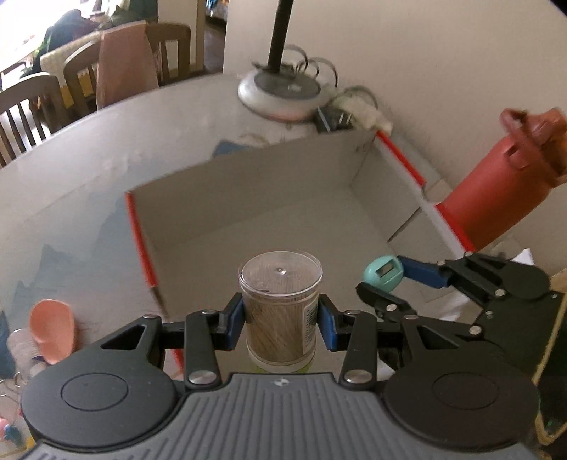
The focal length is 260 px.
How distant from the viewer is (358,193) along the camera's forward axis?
34.1 centimetres

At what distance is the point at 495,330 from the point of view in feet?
0.35

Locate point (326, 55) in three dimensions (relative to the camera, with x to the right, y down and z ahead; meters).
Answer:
(0.110, -0.450, 0.537)

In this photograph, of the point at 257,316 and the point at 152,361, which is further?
the point at 257,316

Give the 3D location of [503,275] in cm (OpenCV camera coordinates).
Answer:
(16.0, 2.7, 14.1)

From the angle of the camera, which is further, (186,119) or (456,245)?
(186,119)

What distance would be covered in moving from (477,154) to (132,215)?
0.54 metres

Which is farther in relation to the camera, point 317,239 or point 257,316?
point 317,239

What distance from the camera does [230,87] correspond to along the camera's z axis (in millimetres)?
437

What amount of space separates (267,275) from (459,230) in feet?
0.68

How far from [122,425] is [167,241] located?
23.4 cm

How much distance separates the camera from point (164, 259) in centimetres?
25.9

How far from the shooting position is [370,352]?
0.240 feet

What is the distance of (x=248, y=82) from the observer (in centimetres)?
41.4

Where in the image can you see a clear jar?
[281, 311]

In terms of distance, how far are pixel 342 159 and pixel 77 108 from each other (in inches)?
32.75

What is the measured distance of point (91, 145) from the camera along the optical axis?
32.2 cm

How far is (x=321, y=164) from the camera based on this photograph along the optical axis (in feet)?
0.93
